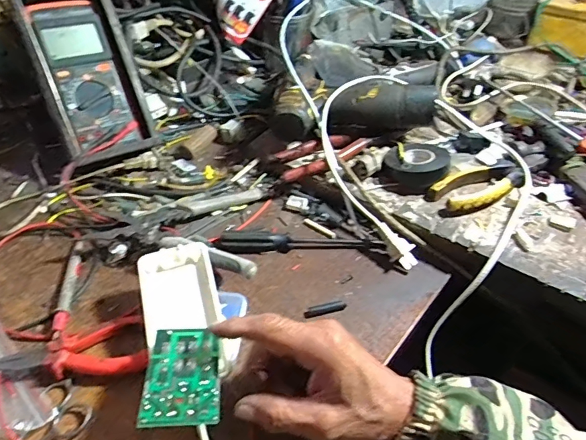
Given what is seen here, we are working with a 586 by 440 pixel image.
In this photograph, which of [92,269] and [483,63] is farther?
[483,63]

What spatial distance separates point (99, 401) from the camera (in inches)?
14.23

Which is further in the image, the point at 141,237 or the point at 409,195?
the point at 409,195

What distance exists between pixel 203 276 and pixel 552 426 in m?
0.298

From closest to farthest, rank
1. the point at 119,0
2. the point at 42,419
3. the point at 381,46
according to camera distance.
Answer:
the point at 42,419 → the point at 119,0 → the point at 381,46

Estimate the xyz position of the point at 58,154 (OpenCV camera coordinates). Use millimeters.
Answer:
(-293, -82, 574)

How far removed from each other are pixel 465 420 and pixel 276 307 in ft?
0.614

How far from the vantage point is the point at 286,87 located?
0.571 metres

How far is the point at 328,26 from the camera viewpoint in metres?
0.758

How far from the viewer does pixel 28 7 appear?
20.33 inches

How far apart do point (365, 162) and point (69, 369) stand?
0.360 metres

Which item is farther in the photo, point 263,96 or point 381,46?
point 381,46

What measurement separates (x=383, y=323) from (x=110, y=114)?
40.6 centimetres

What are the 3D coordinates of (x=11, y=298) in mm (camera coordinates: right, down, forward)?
(-264, 73, 430)

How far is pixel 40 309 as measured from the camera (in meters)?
0.420

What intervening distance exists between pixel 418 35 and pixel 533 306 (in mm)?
524

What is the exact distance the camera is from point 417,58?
0.783 metres

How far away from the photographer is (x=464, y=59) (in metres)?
0.740

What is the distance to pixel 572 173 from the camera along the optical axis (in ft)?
1.776

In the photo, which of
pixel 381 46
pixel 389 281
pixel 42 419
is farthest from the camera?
pixel 381 46

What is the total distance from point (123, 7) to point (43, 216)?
1.139 feet

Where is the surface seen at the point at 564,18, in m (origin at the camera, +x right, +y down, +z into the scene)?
(0.482, -0.357, 0.813)

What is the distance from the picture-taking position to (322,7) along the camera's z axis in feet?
2.418
